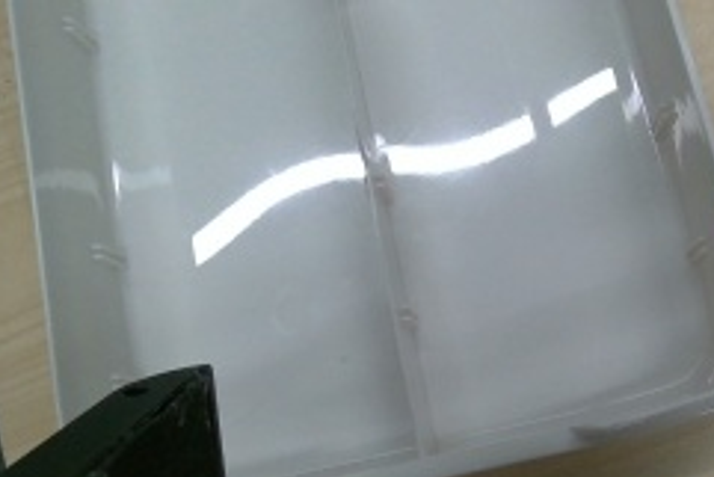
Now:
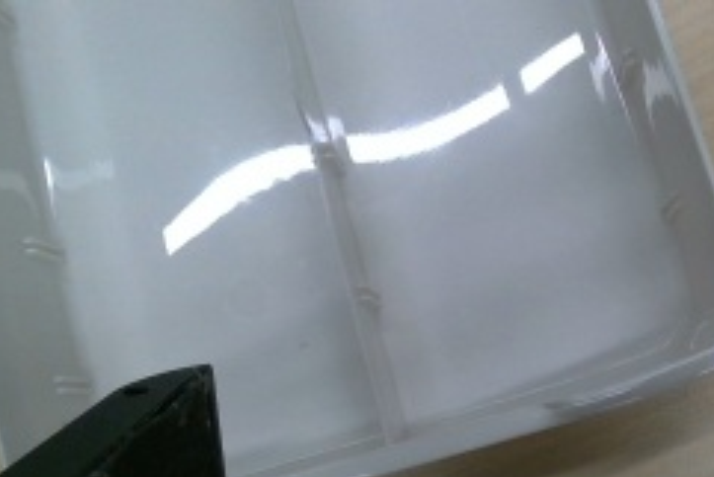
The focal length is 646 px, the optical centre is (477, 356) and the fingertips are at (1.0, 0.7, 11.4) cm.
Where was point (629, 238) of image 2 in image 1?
[655, 275]
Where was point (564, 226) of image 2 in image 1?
[593, 257]
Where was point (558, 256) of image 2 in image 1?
[586, 286]
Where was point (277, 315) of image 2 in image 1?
[317, 326]
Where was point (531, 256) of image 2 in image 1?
[561, 284]
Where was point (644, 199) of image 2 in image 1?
[670, 240]
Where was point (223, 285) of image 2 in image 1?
[266, 293]
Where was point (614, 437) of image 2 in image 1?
[632, 463]
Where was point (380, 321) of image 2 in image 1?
[418, 341]
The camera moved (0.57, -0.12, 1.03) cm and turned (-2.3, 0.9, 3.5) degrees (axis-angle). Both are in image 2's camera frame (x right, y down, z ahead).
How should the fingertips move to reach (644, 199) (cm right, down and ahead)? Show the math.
In image 1: (670, 240)
Lens distortion: small, but there's too little parallax to triangulate reliably
Estimated depth ≈ 17.0 cm
Right of the camera = (x - centre x) × depth / focal length = (644 - 477) × 17.0 / 646 = 4.4 cm
Down from the camera = (y - centre y) × depth / focal length = (199 - 356) × 17.0 / 646 = -4.1 cm
From the fingertips = (right, down, depth) - fingertips = (4.4, -4.1, 17.0) - (1.0, 0.7, 11.4) = (3.4, -4.8, 5.6) cm
Would closing now pinch that exact spot? no
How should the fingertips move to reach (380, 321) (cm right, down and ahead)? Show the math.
In image 1: (418, 341)
Lens distortion: small
Without the rotation = (418, 341) rotated by (2.3, -0.9, -3.5) degrees = (406, 319)
Disparity in x = 406 - 380 = 26 px
Pixels from centre = 406 - 477 = -71 px
Depth = (focal length × move right - pixels from centre × move ahead) / disparity = (646 × 0.57 - (-71) × 1.03) / 26 = (368.22 - (-73.13)) / 26 = 441.35 / 26 = 17.0 cm
Right of the camera = (x - centre x) × depth / focal length = (380 - 477) × 17.0 / 646 = -2.6 cm
Down from the camera = (y - centre y) × depth / focal length = (321 - 356) × 17.0 / 646 = -0.9 cm
From the fingertips = (right, down, depth) - fingertips = (-2.6, -0.9, 17.0) - (1.0, 0.7, 11.4) = (-3.6, -1.6, 5.6) cm
Would closing now pinch that exact spot? no
